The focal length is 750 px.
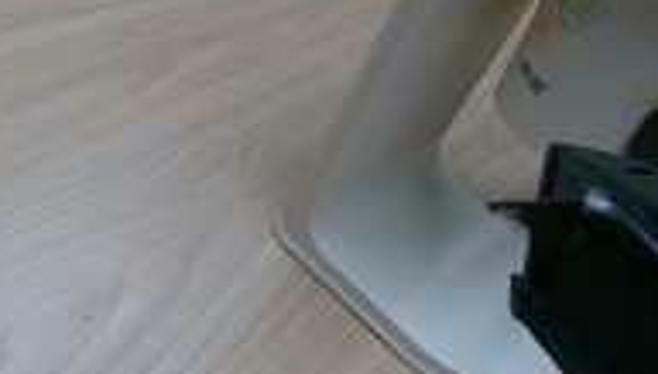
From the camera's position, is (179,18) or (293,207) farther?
(179,18)

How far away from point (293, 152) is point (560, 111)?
0.14 m

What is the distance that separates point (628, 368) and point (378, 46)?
0.20 m

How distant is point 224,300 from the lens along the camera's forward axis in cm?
29.6

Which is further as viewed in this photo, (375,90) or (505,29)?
(505,29)

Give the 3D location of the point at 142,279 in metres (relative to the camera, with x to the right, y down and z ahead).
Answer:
(-0.074, 0.037, 0.287)

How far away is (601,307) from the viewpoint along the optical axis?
0.09m

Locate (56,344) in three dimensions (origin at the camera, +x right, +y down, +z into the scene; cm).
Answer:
(-9.7, 5.6, 25.2)

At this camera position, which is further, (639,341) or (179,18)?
(179,18)

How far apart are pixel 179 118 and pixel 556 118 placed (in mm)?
175

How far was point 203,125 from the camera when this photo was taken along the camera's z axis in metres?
0.37

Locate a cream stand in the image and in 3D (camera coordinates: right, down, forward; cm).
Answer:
[423,169], at (4.3, -0.8, 37.4)

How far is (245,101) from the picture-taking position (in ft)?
1.29

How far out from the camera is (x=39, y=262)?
27.3 cm

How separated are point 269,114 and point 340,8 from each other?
0.14m

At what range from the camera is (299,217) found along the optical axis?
1.055ft

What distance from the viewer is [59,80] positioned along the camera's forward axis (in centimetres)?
35.0

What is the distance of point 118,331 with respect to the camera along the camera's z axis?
0.873 feet
